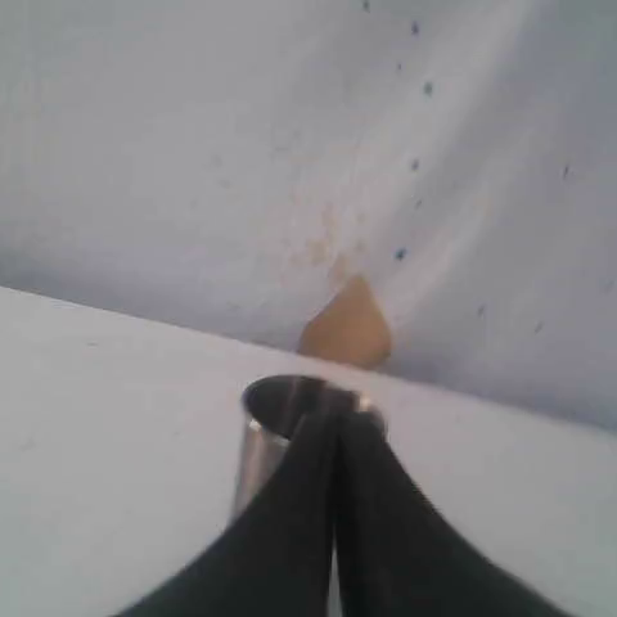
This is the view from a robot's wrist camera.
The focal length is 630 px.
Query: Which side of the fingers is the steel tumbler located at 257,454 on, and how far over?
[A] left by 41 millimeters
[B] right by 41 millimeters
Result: A
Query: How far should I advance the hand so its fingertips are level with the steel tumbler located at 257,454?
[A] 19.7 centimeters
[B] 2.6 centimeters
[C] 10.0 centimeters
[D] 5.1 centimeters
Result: A
